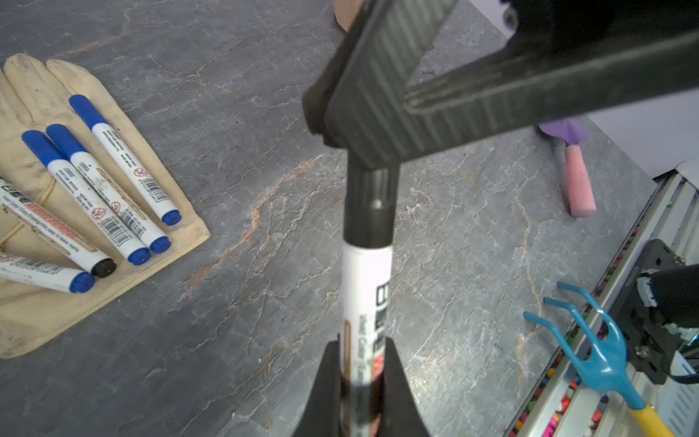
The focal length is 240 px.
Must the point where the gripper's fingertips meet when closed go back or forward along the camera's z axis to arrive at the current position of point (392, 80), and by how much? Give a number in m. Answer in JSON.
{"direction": "back", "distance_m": 0.049}

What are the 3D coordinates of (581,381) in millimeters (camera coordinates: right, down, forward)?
(231, 158, 249)

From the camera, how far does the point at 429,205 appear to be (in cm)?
28.6

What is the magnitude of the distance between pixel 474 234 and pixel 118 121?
0.38 m

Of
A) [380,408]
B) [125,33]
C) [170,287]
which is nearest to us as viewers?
[380,408]

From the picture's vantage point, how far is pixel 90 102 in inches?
8.48

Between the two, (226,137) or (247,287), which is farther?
(226,137)

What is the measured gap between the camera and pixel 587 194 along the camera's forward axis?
0.33m

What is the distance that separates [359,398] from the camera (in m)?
0.07

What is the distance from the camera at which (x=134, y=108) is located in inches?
9.69

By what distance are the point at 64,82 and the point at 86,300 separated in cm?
19.6

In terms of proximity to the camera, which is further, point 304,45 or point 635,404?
point 304,45

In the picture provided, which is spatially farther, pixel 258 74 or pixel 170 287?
pixel 258 74

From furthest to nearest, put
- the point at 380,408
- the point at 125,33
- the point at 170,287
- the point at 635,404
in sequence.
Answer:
the point at 125,33, the point at 635,404, the point at 170,287, the point at 380,408

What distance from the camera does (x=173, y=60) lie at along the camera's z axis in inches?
11.05

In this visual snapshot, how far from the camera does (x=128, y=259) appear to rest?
180 mm

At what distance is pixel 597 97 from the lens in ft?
0.15

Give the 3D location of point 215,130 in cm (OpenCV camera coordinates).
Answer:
(-14.6, -8.3, 25.8)

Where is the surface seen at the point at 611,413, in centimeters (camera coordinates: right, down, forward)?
(25.4, 18.4, 24.2)

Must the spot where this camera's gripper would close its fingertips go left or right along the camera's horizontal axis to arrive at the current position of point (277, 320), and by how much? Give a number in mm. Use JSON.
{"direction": "left", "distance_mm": 62}

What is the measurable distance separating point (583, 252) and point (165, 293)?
18.12 inches

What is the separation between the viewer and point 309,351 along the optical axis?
19.9cm

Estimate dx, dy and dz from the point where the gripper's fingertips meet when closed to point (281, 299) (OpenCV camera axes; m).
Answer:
(-0.061, 0.016, 0.115)

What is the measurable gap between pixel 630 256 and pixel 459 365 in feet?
1.02

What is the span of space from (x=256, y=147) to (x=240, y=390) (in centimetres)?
20.5

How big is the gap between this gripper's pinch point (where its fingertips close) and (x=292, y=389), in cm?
12.6

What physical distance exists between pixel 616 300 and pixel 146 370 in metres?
0.48
